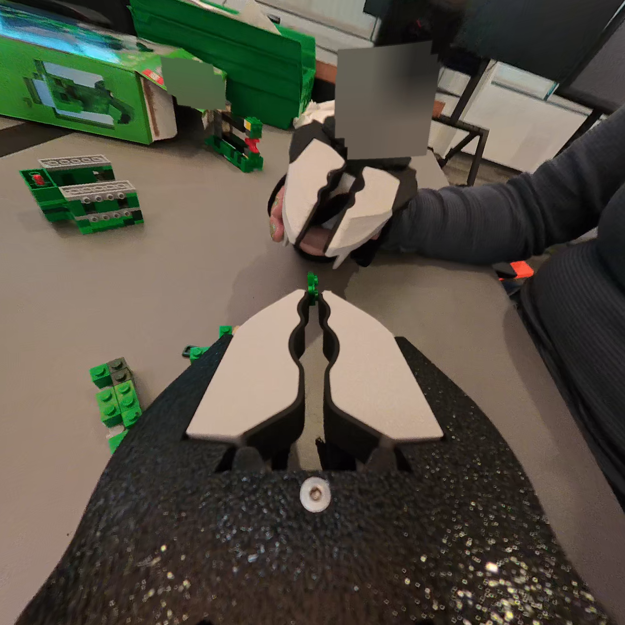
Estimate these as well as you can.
The spot at pixel (x=487, y=175) is how far from the camera?
A. 333.5 centimetres
B. 153.0 centimetres
Answer: A
Is the spot at pixel (x=331, y=232) more in the foreground than the spot at pixel (x=574, y=510)?
A. No
B. Yes
Answer: B
How much distance separates the camera from the spot at pixel (x=386, y=326)?
A. 49.6 centimetres
B. 23.3 centimetres
Answer: B
How much distance separates the camera from the spot at pixel (x=270, y=411)?
A. 12.6 centimetres
B. 23.0 centimetres
C. 42.0 centimetres
D. 6.9 centimetres
Answer: D
Need the closer of the spot at pixel (x=604, y=81) and the spot at pixel (x=91, y=219) to the camera.
A. the spot at pixel (x=91, y=219)
B. the spot at pixel (x=604, y=81)
Answer: A
